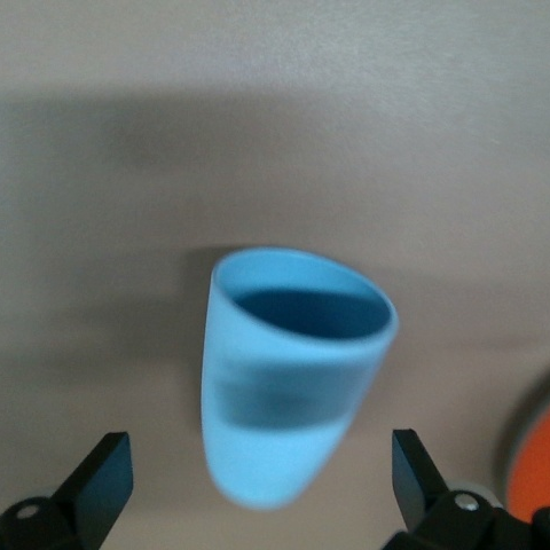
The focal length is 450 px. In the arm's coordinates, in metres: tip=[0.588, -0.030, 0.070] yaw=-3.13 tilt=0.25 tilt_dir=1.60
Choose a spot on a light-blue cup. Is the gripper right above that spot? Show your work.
Light-blue cup: pixel (267, 352)
Spot straight below the gripper: (264, 411)
Offset right in the image ~ 0.002 m
Offset up in the image ~ 0.028 m
Image right, in the arm's axes = (cos(yaw), sin(yaw)) = (cos(-3.13), sin(-3.13)) = (-1.000, -0.012)
Image up, in the arm's axes = (-sin(yaw), cos(yaw)) = (0.012, -1.000)
Move = offset right * image right + offset up * image up = 0.002 * (-1.000, -0.012) + 0.028 * (0.012, -1.000) = (-0.002, -0.028) m
Goal = tip + move = (0.588, -0.030) + (-0.002, -0.028) = (0.586, -0.058) m
Length of the move = sqrt((-0.002)**2 + (-0.028)**2) = 0.028 m
Lined up (within 0.02 m)? 0.028 >= 0.02, so no
